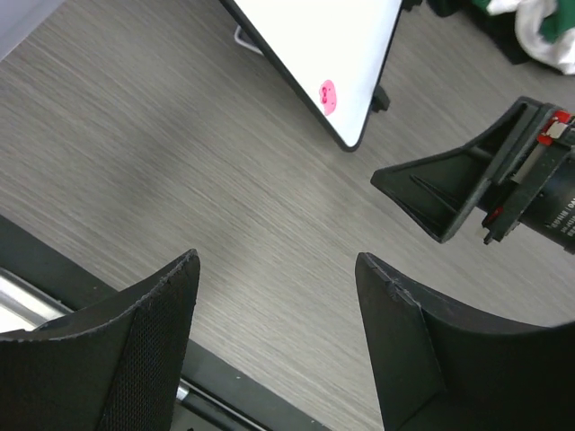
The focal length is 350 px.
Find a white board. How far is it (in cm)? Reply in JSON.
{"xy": [334, 40], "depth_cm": 29.3}
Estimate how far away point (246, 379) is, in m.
0.349
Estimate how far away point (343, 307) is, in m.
0.380
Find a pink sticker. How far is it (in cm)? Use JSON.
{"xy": [328, 99], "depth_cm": 29.9}
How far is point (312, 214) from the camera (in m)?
0.377
